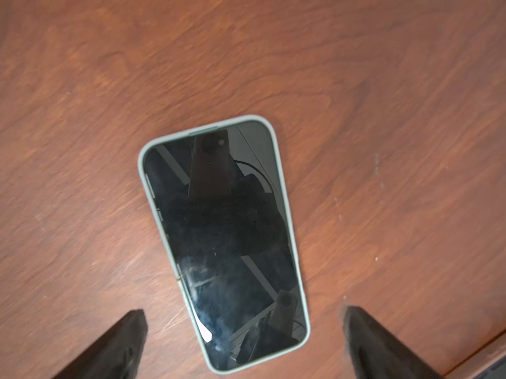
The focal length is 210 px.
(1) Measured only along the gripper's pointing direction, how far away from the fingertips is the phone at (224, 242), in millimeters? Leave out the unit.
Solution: 42
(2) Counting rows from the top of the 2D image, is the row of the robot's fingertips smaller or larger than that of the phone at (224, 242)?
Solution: larger
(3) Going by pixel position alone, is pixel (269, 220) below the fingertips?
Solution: no
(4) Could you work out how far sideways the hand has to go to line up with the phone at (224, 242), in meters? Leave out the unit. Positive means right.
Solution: -0.014
